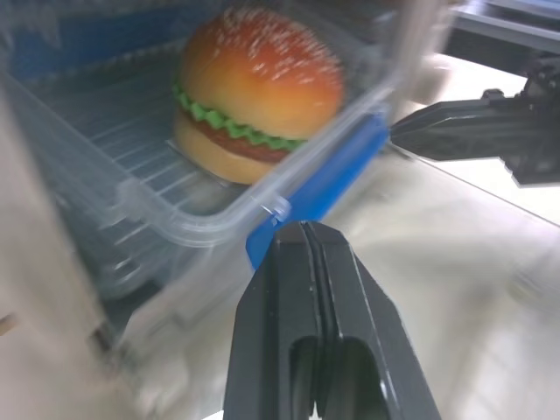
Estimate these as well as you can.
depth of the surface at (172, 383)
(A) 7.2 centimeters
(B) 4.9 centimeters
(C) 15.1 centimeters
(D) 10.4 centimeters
C
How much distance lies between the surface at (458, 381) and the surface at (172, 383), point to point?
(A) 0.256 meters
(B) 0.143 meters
B
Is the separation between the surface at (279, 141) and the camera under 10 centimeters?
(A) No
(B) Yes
A
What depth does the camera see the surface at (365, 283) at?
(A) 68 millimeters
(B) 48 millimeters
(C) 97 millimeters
A
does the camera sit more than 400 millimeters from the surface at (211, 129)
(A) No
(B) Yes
A
